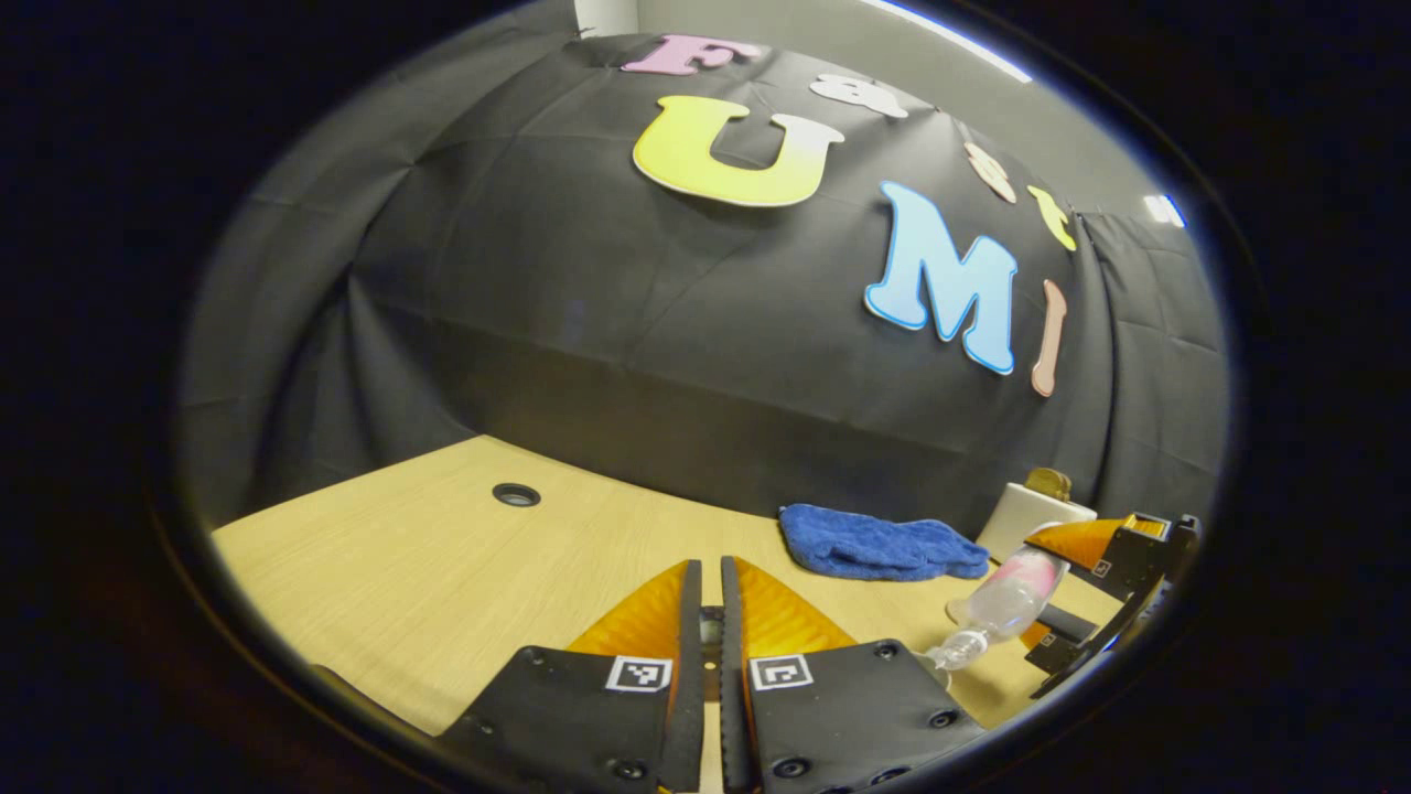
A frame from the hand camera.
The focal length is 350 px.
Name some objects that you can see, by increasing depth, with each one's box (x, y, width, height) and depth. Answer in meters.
- blue towel: [780, 504, 209, 77], 0.381 m
- blue letter M: [864, 182, 153, 193], 0.454 m

